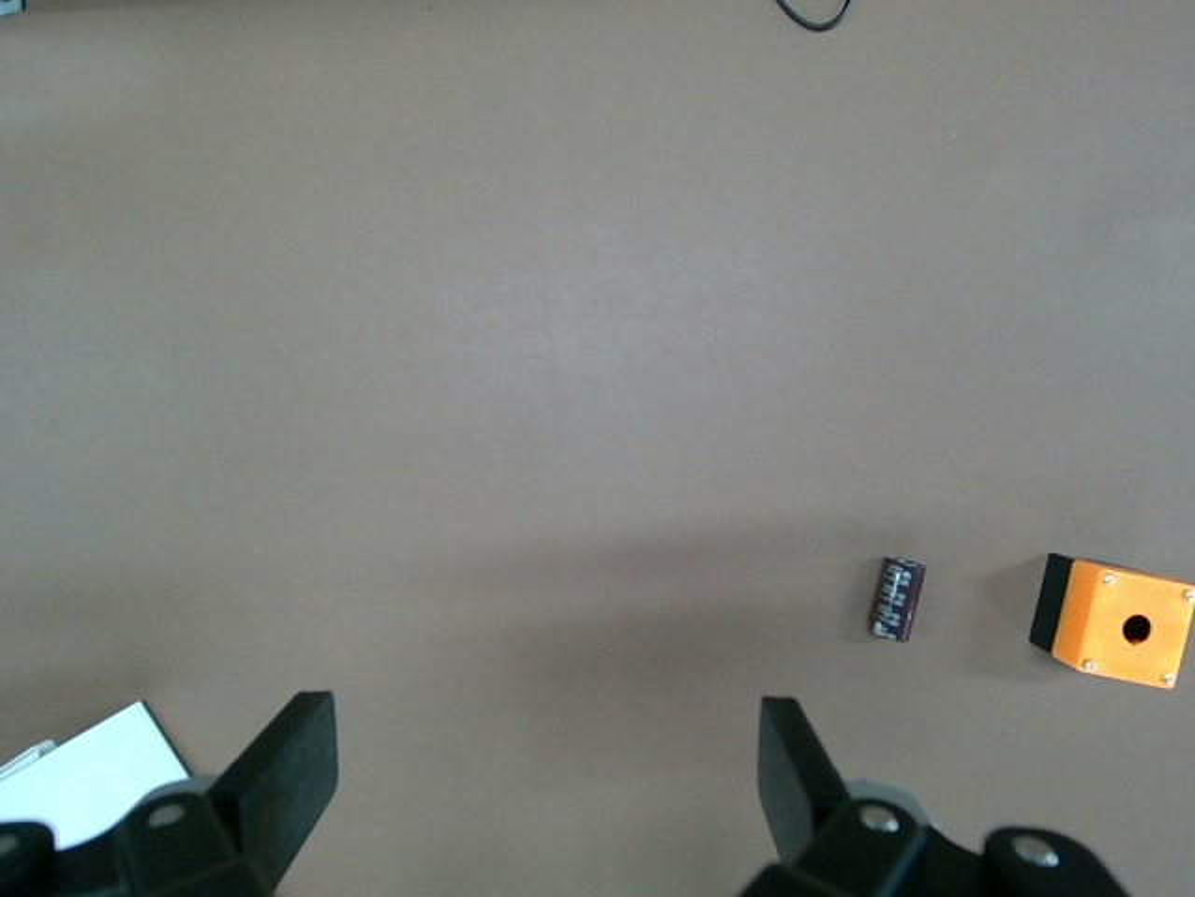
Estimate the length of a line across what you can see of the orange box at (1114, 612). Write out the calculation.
Actual size ≈ 7.9 cm
Edges: (1100, 674), (1124, 568)
Apparent size = √((1124 − 1100)² + (674 − 568)²) = 109 px
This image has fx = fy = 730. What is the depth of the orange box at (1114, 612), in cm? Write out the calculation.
Depth = focal length × actual size / apparent size = 730 × 7.9 / 109 = 52.9 cm
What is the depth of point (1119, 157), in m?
0.558
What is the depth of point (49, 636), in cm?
60.6
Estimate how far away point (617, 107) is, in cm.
56.6
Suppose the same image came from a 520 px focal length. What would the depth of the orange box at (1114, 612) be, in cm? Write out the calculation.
Depth = focal length × actual size / apparent size = 520 × 7.9 / 109 = 37.7 cm
